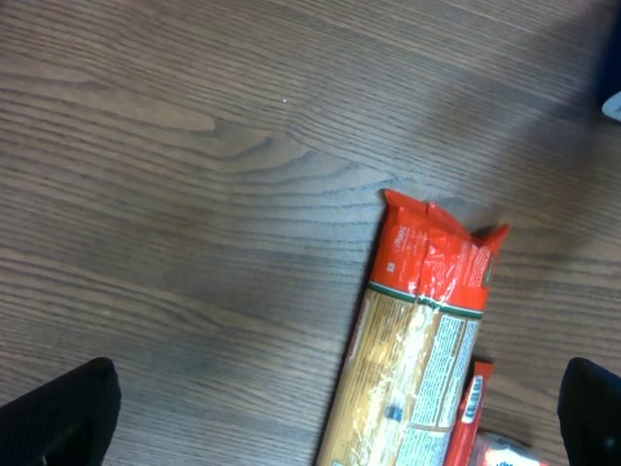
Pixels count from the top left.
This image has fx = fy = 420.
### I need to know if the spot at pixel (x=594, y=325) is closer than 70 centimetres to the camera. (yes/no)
Yes

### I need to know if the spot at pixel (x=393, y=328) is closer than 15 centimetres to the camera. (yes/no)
No

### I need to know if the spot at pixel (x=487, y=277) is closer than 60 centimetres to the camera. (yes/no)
Yes

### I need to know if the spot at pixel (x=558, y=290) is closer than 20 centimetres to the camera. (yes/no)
No

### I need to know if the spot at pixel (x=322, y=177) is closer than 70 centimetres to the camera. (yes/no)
Yes

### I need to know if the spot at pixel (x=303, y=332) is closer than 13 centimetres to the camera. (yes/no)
No

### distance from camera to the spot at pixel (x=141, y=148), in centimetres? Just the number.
28.8

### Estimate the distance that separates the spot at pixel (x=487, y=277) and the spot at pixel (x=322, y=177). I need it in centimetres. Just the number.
13.1

